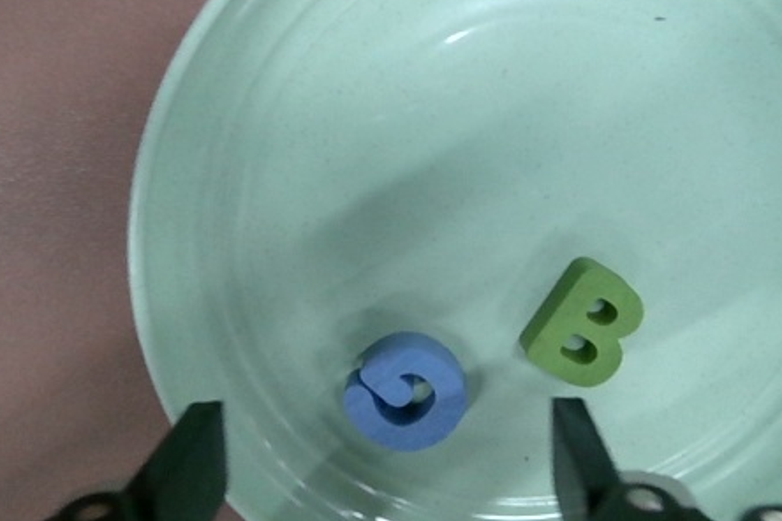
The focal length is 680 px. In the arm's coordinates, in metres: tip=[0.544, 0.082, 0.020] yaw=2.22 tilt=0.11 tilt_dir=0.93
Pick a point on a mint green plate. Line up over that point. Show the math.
Mint green plate: pixel (555, 37)
Where the gripper would land: (388, 388)
Offset right in the picture: about 0.044 m
Offset up in the picture: about 0.090 m
Picture right, in the arm's axes = (cos(yaw), sin(yaw)) = (cos(2.22), sin(2.22)) = (-0.605, 0.797)
Picture up, in the arm's axes = (-sin(yaw), cos(yaw)) = (-0.797, -0.605)
Move = offset right * picture right + offset up * picture up = 0.044 * (-0.605, 0.797) + 0.090 * (-0.797, -0.605) = (-0.098, -0.019) m
Goal = tip + move = (0.544, 0.082) + (-0.098, -0.019) = (0.446, 0.063) m
Length of the move = sqrt((-0.098)^2 + (-0.019)^2) = 0.100 m
Lined up already (within 0.02 m)? 0.100 >= 0.02, so no
